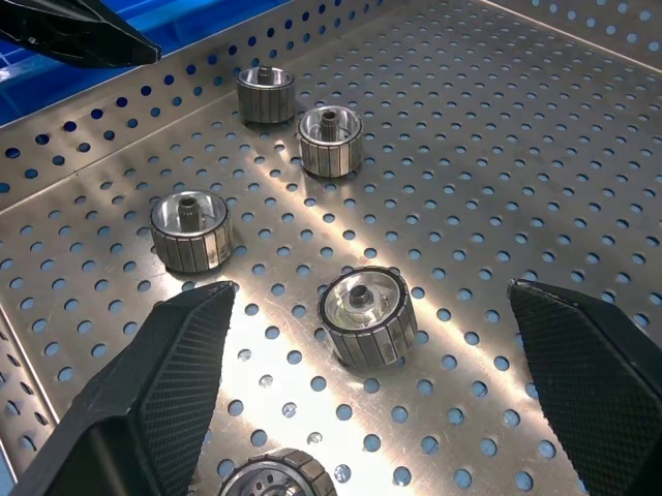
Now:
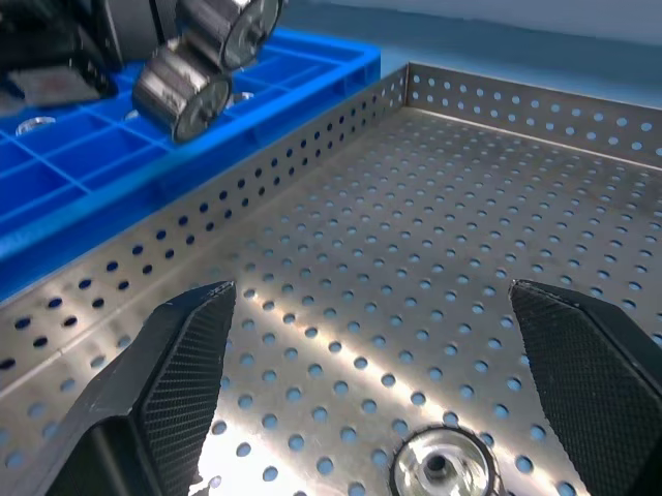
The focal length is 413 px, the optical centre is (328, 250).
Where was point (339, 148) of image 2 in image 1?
[362, 21]
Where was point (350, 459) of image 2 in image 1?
[299, 288]
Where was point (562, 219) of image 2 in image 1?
[564, 121]
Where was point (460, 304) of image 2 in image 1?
[434, 183]
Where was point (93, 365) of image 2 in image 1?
[100, 187]
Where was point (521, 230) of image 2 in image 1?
[518, 126]
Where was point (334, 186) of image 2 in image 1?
[347, 59]
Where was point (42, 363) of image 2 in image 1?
[58, 179]
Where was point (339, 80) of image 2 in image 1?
out of view
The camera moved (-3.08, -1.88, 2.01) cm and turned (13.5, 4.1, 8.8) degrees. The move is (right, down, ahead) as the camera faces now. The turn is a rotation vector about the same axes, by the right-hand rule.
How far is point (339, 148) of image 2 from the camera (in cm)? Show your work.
Same point in image 1: (362, 21)
Lens distortion: small
Without the rotation = (362, 21) rotated by (-13.5, -4.1, -8.8) degrees = (306, 135)
Parallax in x = 306 - 339 = -33 px
Pixels from centre = 306 - 328 = -22 px
Depth = (focal length * move right - pixels from centre * move ahead) / parallax = (413 * (-3.08) - (-22) * 2.01) / (-33) = (-1272.04 - (-44.22)) / (-33) = -1227.82 / (-33) = 37.2 cm
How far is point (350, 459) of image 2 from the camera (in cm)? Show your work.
Same point in image 1: (299, 288)
Lens distortion: small
Without the rotation = (299, 288) rotated by (-13.5, -4.1, -8.8) degrees = (281, 397)
Parallax in x = 281 - 350 = -69 px
Pixels from centre = 281 - 328 = -47 px
Depth = (focal length * move right - pixels from centre * move ahead) / parallax = (413 * (-3.08) - (-47) * 2.01) / (-69) = (-1272.04 - (-94.47)) / (-69) = -1177.57 / (-69) = 17.1 cm
